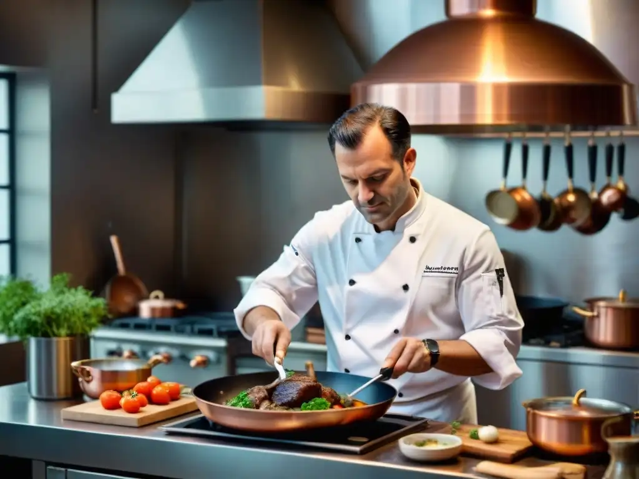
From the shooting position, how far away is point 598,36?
468 centimetres

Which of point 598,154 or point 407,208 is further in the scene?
point 598,154

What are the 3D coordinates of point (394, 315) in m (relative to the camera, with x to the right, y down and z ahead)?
(0.23, 0.23, 3.20)

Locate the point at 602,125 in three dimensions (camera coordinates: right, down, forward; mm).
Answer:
(862, -349, 3182)

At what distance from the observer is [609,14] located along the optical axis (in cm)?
465

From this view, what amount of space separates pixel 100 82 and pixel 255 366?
1.63m

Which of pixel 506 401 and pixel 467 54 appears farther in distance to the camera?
pixel 506 401

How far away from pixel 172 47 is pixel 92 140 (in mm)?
675

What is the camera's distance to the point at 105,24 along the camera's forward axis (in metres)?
5.21

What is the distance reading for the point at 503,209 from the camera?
4.73 metres

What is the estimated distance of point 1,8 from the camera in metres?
4.67

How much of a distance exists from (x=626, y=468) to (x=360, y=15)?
349 cm

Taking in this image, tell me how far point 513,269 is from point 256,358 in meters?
1.26

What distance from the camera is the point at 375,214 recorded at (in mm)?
2963

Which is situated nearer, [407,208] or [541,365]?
[407,208]

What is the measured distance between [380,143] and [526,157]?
1902mm

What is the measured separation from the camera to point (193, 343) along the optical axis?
4.79m

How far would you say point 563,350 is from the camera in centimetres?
426

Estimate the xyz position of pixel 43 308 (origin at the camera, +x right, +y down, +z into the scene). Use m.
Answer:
(-0.86, 0.21, 3.24)

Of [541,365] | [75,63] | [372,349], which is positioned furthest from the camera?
[75,63]

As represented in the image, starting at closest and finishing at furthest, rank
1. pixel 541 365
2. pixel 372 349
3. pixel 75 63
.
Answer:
1. pixel 372 349
2. pixel 541 365
3. pixel 75 63

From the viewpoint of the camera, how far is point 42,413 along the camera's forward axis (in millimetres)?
2998

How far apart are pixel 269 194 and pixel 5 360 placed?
1.61 metres
